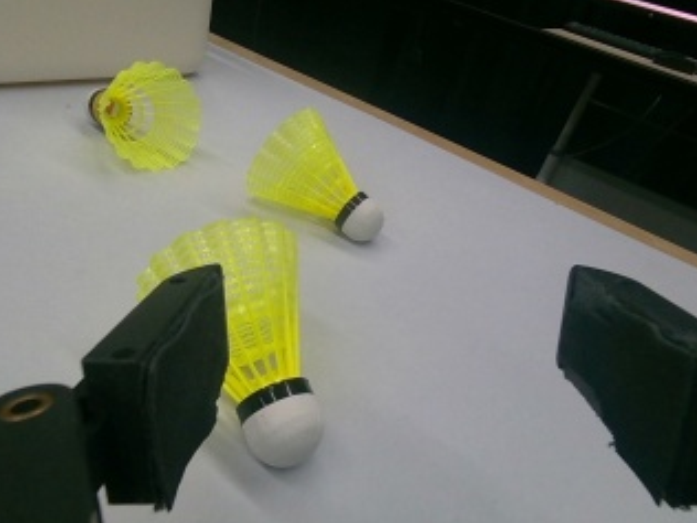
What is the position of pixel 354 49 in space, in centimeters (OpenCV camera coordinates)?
(1.8, -66.8, 150.9)

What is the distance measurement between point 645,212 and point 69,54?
168.5cm

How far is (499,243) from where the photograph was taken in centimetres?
33.9

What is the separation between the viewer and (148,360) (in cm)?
6.4

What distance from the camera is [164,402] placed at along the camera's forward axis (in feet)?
0.219

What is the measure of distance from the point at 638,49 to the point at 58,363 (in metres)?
1.515

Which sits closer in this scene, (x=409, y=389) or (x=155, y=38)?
(x=409, y=389)

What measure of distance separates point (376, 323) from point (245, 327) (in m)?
0.088

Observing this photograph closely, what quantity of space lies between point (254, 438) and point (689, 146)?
5.581 ft

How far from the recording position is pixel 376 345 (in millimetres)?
226

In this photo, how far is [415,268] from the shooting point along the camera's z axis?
28.8cm

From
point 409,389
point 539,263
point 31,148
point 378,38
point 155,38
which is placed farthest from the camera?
point 378,38

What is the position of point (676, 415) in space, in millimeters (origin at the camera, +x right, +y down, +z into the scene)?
(46, 22, 67)

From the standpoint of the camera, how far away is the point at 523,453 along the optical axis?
19.2 centimetres

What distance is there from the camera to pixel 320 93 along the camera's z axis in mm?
527

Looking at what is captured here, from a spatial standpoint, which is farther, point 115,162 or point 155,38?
point 155,38

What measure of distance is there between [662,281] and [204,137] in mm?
361

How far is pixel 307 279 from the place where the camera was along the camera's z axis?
254 mm

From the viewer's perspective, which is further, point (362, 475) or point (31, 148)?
point (31, 148)

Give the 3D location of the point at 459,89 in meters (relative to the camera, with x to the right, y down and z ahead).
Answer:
(0.371, -0.573, 1.591)

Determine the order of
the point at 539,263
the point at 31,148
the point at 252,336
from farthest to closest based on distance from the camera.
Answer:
the point at 539,263 → the point at 31,148 → the point at 252,336

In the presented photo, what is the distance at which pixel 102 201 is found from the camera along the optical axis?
26.5cm

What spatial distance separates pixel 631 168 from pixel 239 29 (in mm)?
1397
